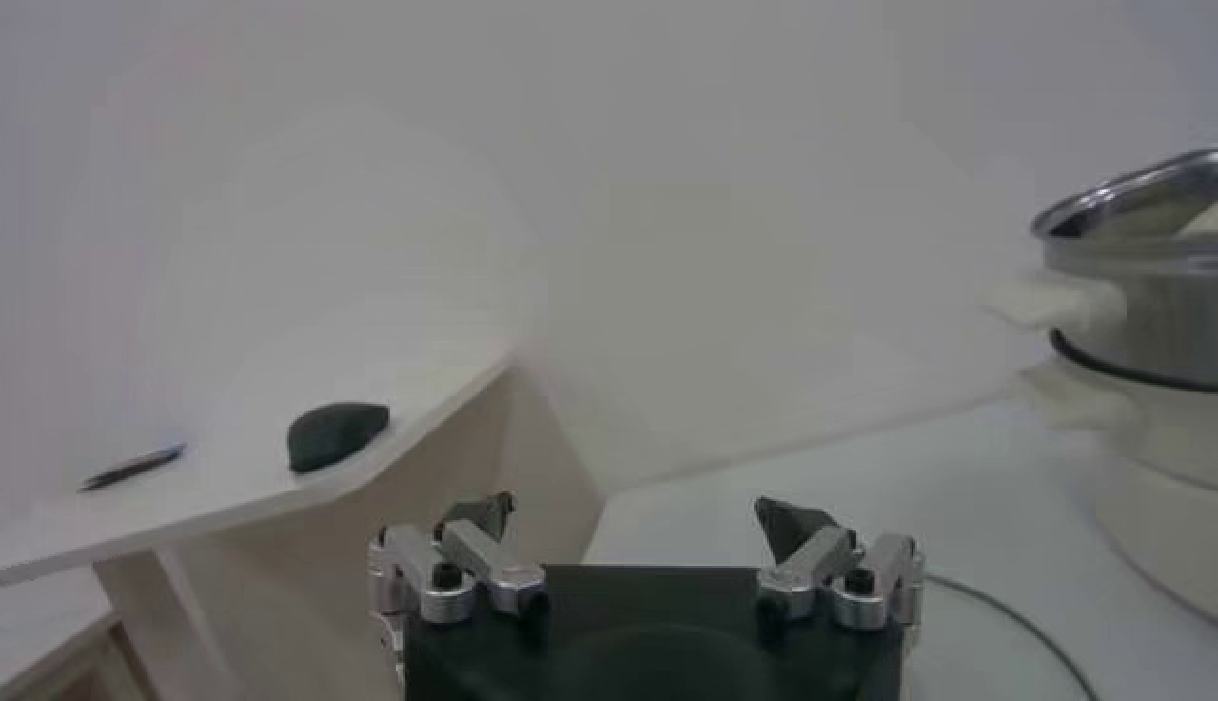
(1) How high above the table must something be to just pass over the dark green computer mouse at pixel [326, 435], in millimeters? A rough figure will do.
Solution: 244
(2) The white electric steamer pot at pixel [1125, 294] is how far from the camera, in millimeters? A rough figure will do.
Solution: 298
